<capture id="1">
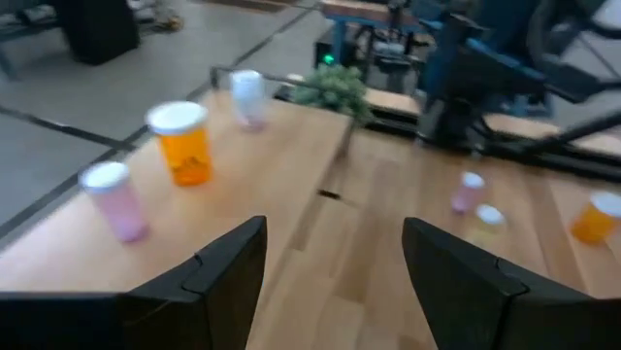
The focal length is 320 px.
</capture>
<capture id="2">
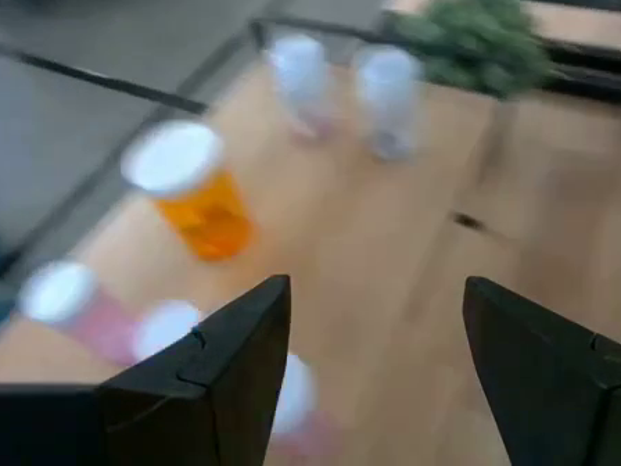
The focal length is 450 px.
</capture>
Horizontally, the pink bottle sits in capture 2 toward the left.
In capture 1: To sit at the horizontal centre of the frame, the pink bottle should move right.
